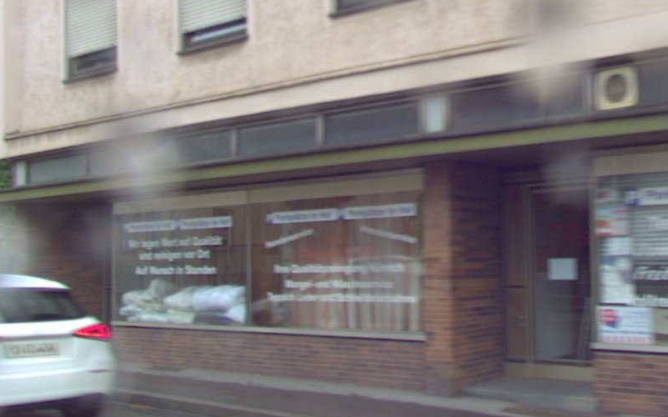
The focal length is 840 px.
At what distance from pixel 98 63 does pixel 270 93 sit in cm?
414

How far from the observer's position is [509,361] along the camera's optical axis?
8.83 m

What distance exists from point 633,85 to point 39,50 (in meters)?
9.90

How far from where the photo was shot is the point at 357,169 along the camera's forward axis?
9397mm

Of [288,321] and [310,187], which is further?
[288,321]

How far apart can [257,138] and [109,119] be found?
2.51 metres

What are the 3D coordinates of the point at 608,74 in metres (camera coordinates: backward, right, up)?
(-7.10, 2.39, 1.15)

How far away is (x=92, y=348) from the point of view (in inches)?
273

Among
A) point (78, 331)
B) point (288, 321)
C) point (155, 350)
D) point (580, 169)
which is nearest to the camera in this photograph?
point (78, 331)

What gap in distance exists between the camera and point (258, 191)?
10.6 metres

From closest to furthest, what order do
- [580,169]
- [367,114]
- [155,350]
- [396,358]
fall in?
[155,350], [580,169], [396,358], [367,114]

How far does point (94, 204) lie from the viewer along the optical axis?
46.6 feet

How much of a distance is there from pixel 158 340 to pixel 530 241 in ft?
14.2

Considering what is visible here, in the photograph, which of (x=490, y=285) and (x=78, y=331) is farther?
(x=490, y=285)

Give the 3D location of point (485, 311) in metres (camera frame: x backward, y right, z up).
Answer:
(-8.63, 1.58, -1.05)

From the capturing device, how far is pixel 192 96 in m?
11.2

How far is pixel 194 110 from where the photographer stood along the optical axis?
10.8 m

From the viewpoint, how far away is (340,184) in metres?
9.59

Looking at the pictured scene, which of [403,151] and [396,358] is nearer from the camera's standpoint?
[403,151]

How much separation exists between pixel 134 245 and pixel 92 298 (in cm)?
752

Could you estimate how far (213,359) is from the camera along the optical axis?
11.0 metres

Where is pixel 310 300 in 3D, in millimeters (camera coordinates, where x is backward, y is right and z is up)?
(-10842, -289, -1146)

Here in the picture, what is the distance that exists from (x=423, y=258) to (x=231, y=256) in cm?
510
